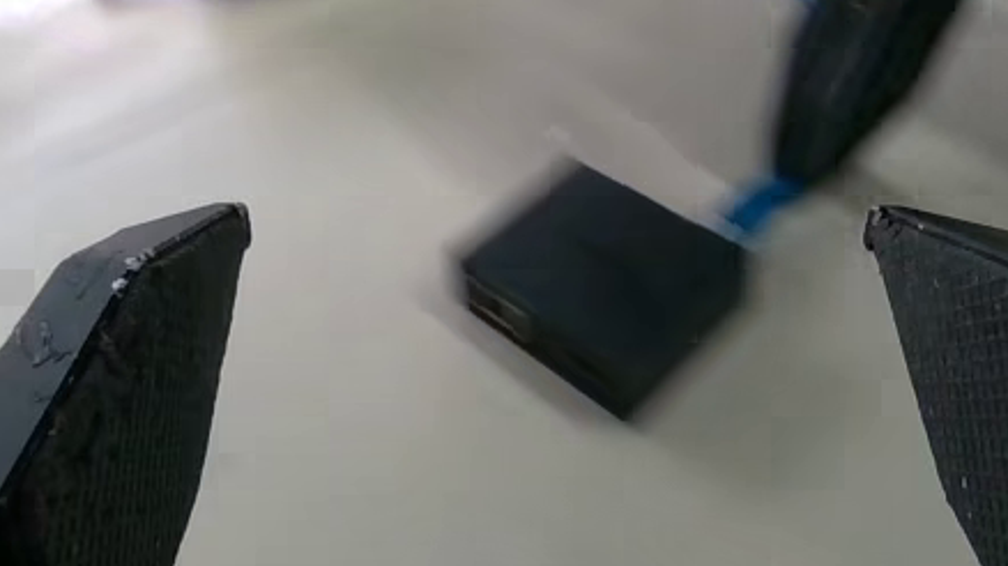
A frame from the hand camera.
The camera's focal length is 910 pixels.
the small black box how wide
A. 110 mm B. 34 mm C. 74 mm D. 50 mm
D. 50 mm
How much distance separates the camera from the small black box?
A. 435 mm B. 201 mm
B. 201 mm
